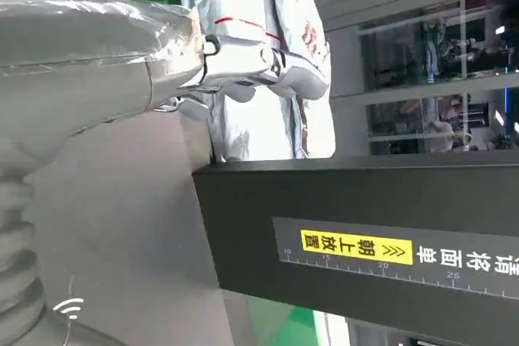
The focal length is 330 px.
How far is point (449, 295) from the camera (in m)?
0.23
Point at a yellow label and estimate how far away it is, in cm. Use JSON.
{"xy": [386, 249], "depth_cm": 24.7}
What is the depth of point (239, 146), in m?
0.36
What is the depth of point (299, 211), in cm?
28.0
